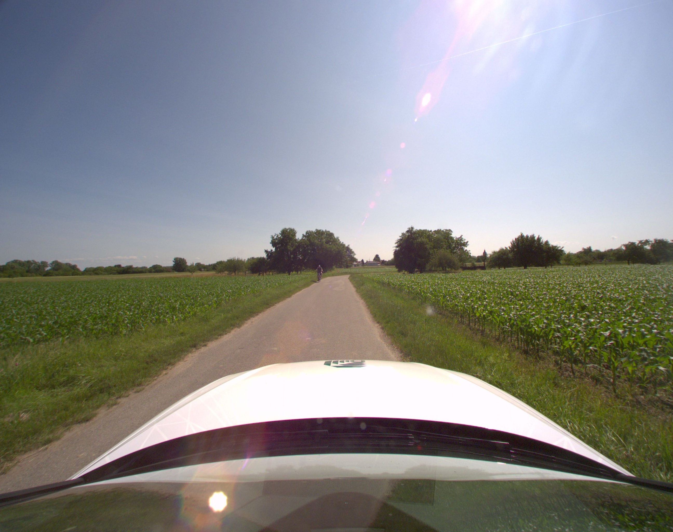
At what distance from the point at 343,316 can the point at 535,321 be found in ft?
16.0

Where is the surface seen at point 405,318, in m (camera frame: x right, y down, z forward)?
(1.50, 1.25, 5.91)

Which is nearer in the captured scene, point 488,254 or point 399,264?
point 399,264

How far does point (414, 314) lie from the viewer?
22.6 ft

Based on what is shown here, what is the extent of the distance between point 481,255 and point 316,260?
143 ft

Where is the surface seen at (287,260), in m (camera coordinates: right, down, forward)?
(-14.55, -1.18, 68.19)

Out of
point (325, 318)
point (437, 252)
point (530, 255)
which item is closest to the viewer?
point (325, 318)

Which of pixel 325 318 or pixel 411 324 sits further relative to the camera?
pixel 325 318

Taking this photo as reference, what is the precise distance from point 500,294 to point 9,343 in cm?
1935

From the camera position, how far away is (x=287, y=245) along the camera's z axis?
6916cm

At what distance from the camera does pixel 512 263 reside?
62881mm

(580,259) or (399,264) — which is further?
(580,259)

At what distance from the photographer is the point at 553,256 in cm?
6408

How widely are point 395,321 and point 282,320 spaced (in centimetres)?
338

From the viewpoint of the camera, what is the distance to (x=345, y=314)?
8.07 m

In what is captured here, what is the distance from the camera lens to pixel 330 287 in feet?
60.8

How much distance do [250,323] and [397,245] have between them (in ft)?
163

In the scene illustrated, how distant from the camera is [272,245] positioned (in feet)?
230

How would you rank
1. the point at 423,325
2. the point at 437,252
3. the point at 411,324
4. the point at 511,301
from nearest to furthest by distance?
the point at 423,325 < the point at 411,324 < the point at 511,301 < the point at 437,252

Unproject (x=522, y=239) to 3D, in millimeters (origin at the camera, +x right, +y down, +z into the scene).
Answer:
(46046, -6309, 63848)

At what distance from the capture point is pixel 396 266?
180 ft

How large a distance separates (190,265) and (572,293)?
80709 mm

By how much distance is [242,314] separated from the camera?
7.84 m
